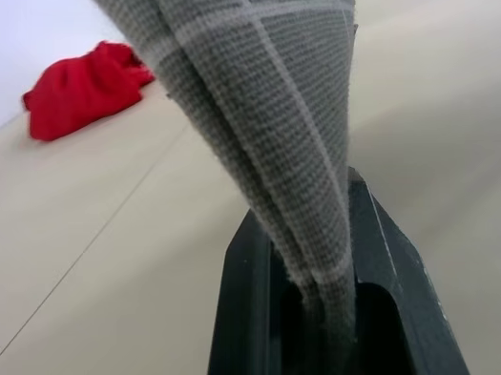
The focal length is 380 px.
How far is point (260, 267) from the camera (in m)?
0.063
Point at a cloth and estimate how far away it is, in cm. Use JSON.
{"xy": [78, 91], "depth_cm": 44.8}
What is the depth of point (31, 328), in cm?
21.0
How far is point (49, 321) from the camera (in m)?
0.210
